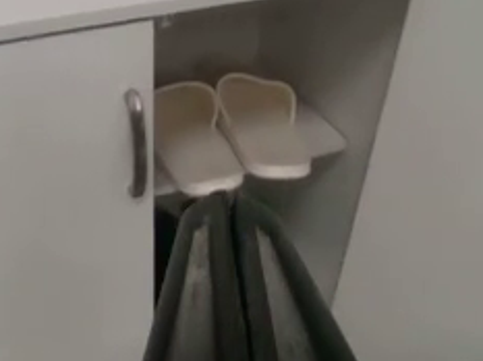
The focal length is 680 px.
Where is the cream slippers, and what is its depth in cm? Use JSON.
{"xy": [251, 127], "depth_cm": 65.9}
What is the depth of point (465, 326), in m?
0.674
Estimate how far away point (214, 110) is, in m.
0.666
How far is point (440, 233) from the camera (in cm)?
63.0
